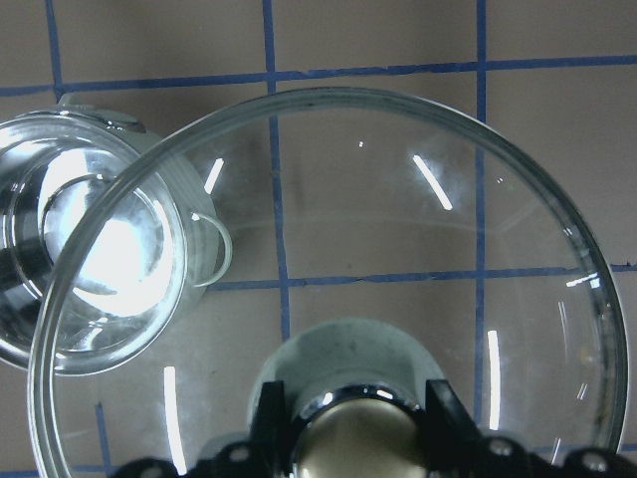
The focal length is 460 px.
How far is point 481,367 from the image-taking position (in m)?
0.571

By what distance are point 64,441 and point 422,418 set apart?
0.149 m

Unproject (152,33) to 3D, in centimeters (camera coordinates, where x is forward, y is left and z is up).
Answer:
(51.4, 18.7, 22.9)

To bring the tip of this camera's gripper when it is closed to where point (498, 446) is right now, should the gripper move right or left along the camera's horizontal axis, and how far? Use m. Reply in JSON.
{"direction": "right", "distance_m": 0.029}

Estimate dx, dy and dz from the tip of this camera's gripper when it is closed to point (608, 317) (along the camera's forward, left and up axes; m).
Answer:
(0.036, -0.111, 0.024)

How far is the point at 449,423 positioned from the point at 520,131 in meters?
0.482

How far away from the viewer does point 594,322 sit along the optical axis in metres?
0.201

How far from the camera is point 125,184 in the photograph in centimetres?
18.2

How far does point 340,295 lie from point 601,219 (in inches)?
12.55

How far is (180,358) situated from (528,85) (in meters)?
0.520

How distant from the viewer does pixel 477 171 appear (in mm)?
528

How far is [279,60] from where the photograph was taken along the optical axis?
51.8cm

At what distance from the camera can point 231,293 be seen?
1.839ft

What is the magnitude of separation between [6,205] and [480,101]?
0.522 m

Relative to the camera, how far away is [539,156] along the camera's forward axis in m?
0.532

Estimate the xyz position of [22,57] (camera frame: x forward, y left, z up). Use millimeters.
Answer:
(519, 337, 206)

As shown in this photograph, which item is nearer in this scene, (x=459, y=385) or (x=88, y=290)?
(x=88, y=290)

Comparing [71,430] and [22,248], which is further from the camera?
[71,430]

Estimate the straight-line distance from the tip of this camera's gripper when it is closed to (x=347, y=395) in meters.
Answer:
0.027

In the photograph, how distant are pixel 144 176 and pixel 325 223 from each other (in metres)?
0.369

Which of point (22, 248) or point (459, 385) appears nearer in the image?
point (22, 248)

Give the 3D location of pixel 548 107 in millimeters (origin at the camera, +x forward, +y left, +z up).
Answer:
(523, -258, 149)

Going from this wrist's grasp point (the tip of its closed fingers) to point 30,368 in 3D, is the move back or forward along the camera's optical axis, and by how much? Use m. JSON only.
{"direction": "forward", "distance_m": 0.023}

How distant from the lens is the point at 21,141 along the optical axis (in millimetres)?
418

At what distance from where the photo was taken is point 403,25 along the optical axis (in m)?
0.510
